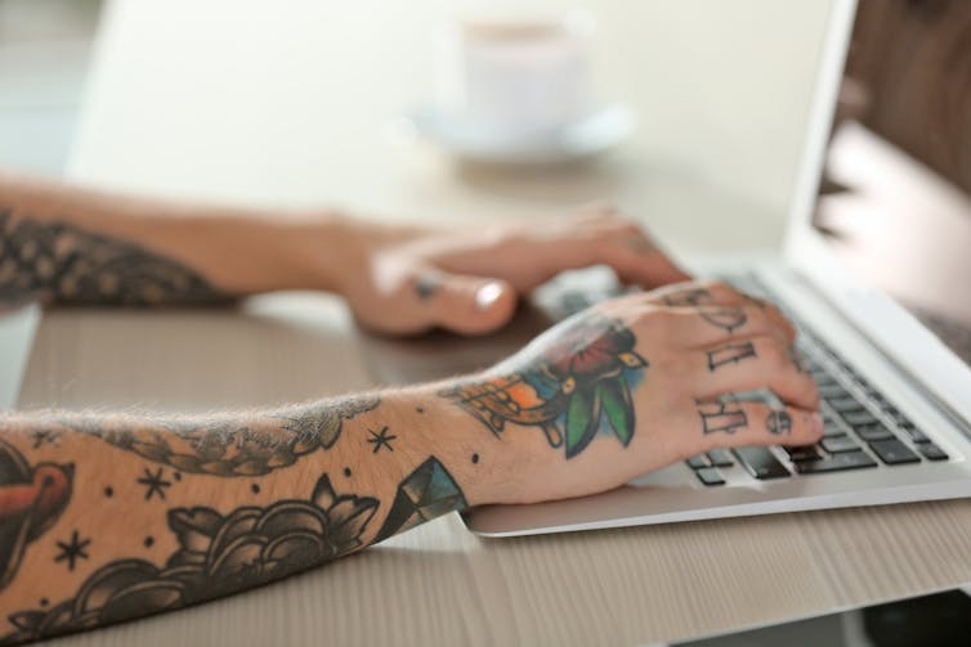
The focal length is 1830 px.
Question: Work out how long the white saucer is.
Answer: That's around 0.132 m.

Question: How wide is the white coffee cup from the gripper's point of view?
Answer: 0.076 m, roughly.

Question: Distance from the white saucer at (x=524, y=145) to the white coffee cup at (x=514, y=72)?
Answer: About 0.047 m, straight-line.

